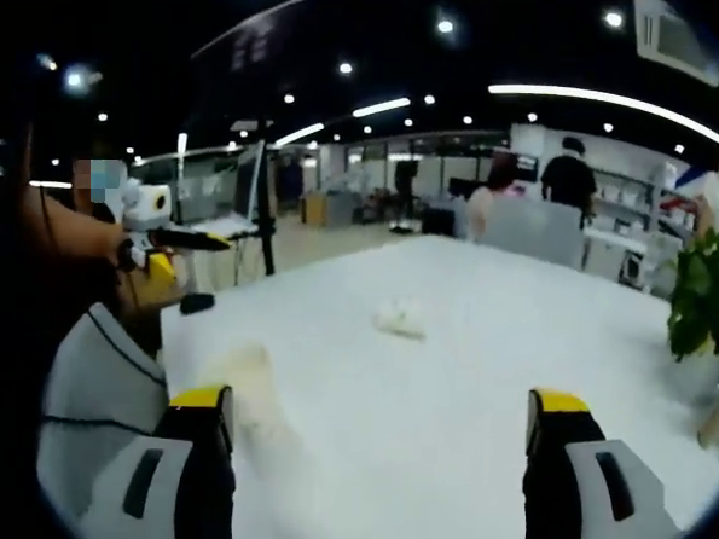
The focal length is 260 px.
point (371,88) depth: 3676 mm
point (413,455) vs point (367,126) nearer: point (413,455)
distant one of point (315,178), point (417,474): point (315,178)
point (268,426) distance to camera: 225 mm
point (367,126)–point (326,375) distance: 6176 mm
